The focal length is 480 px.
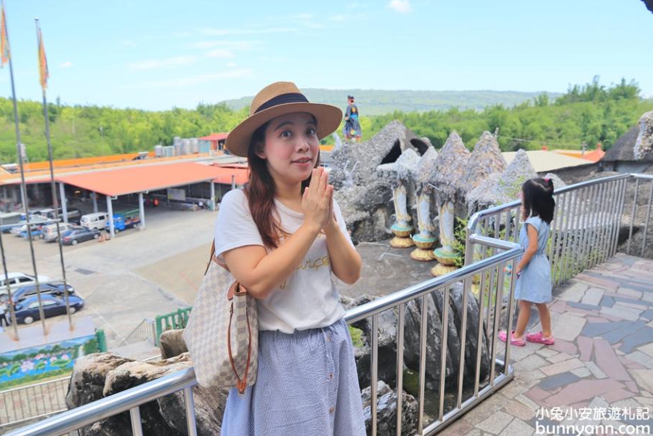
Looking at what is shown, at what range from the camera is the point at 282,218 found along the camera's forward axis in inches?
49.9

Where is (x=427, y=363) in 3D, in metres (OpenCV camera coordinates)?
(0.58, 0.83, 2.79)

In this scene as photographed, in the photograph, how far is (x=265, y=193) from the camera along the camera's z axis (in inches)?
49.4

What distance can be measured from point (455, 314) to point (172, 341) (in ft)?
5.80

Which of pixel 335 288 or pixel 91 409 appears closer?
pixel 91 409

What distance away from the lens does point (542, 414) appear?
2.64m

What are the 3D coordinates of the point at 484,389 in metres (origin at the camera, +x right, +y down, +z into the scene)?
(0.90, 0.98, 2.78)

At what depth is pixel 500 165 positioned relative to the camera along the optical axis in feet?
26.4

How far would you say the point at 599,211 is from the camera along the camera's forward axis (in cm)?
476

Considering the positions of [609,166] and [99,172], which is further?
[99,172]

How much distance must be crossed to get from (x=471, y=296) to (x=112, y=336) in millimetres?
12799

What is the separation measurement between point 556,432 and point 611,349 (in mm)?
1177

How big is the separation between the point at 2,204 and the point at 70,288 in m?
15.5

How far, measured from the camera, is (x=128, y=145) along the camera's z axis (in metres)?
53.6

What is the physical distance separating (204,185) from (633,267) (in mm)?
28613

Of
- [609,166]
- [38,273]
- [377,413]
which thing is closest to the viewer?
[377,413]

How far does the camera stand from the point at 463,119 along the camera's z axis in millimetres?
57744

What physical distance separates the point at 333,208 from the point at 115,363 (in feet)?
5.52

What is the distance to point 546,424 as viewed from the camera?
8.41ft

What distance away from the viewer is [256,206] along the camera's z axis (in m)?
1.21

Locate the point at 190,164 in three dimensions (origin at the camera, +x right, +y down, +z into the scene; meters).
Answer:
(-8.88, -3.50, 31.52)

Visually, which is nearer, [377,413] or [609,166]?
[377,413]

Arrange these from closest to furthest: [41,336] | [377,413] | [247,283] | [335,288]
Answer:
[247,283], [335,288], [377,413], [41,336]
